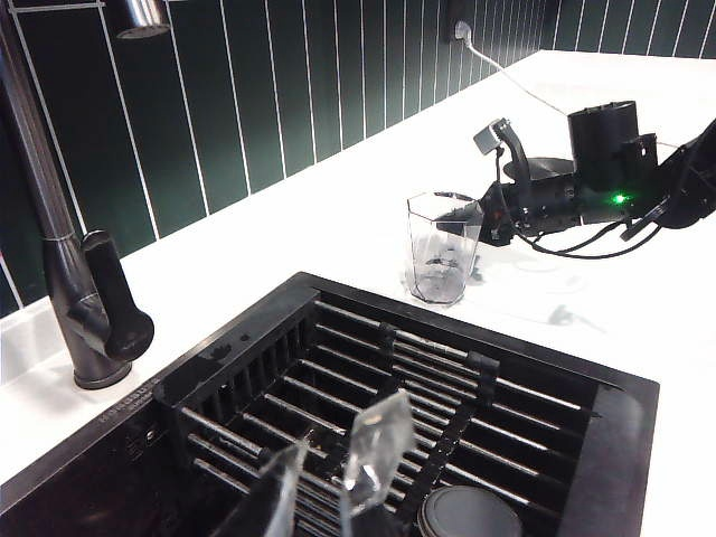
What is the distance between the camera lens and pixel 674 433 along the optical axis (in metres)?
0.42

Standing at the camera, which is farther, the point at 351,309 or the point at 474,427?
the point at 351,309

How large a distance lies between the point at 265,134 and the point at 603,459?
0.55 m

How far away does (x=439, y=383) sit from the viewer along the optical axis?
52.6 centimetres

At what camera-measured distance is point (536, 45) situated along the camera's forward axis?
5.576 ft

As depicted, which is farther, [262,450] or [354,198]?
[354,198]

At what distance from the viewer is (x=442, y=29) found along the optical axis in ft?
3.50

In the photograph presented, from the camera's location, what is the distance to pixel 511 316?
0.55 m

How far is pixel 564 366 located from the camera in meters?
0.47

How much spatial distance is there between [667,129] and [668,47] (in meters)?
0.70

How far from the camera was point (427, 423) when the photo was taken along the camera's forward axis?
1.657 feet

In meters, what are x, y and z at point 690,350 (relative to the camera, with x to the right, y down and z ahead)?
(0.317, 0.079, 0.500)

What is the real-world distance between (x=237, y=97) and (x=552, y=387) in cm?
48.6

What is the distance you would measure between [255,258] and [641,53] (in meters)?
1.59

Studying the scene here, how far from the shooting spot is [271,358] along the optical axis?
530 mm

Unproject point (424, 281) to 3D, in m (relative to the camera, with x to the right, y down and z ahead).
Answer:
(0.062, 0.013, 0.551)

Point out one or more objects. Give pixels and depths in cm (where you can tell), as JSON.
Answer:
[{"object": "black slatted rack", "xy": [370, 382], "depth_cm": 55.4}, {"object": "round drain cover", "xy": [471, 515], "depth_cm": 39.8}, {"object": "clear faceted mug", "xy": [443, 253]}, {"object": "white cable", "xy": [461, 31]}]

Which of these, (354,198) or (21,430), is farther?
(354,198)
